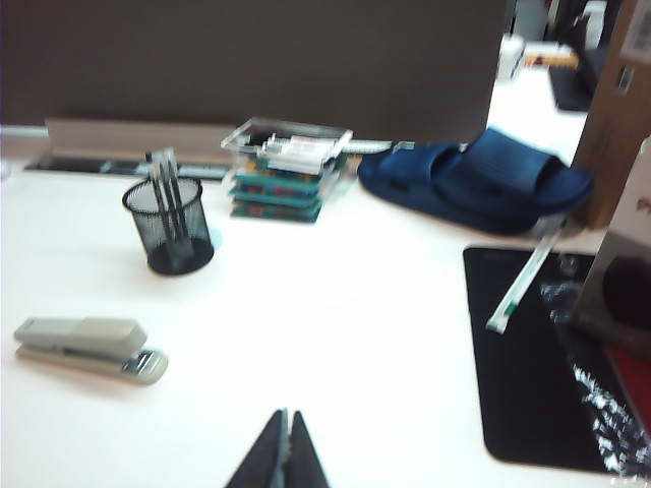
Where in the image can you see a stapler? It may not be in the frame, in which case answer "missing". [90, 350]
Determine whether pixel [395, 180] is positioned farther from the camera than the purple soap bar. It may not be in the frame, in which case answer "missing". missing
